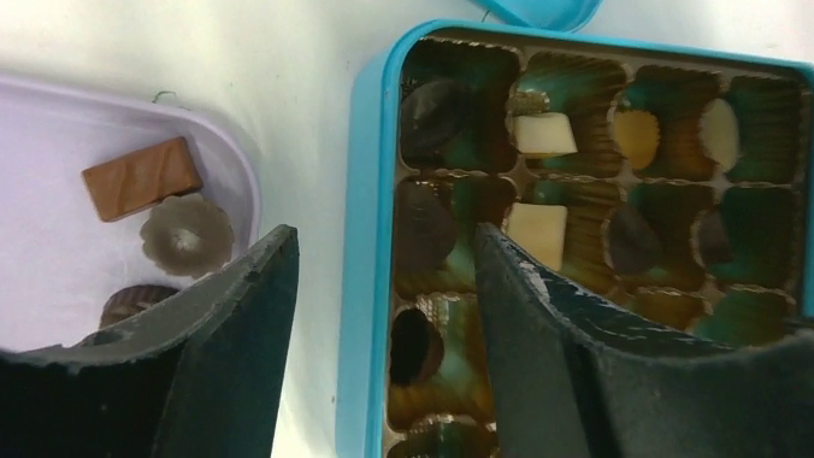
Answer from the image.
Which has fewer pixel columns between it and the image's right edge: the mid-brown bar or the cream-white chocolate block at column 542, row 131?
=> the cream-white chocolate block
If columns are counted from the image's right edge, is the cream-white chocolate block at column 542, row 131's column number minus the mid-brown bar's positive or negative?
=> negative
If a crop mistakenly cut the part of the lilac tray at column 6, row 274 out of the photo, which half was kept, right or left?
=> right
